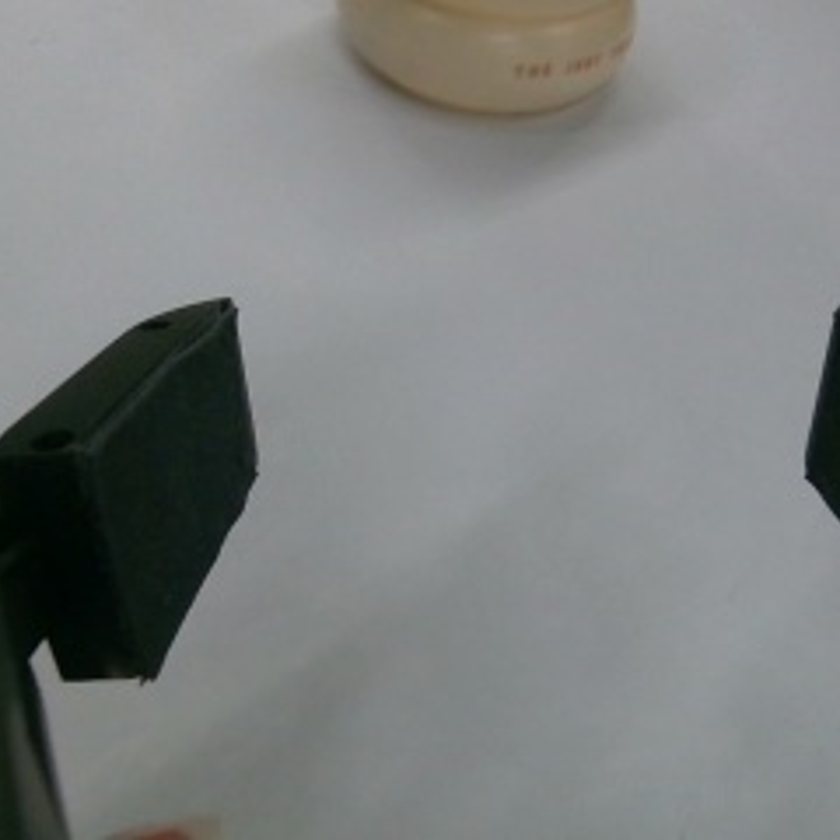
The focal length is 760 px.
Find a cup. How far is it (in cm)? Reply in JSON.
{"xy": [488, 50], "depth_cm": 22.6}
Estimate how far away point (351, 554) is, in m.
0.156
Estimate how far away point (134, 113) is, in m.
0.229
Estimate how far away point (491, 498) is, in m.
0.169
